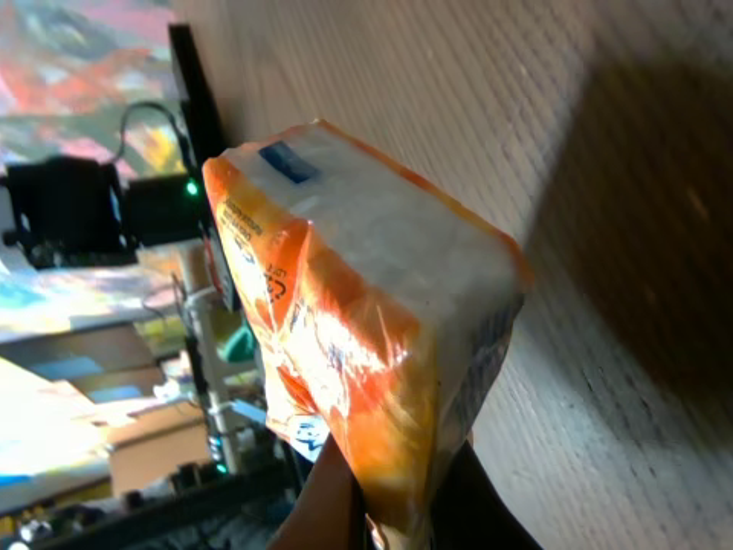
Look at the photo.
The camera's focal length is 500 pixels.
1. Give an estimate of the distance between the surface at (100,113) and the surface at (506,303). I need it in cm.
Around 119.2cm
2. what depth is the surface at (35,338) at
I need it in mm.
Around 1477mm
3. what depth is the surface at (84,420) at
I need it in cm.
Around 256.9cm
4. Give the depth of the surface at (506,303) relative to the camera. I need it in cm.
Around 6.1cm
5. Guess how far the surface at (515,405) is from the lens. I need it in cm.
Around 12.5cm
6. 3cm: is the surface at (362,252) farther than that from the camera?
Yes
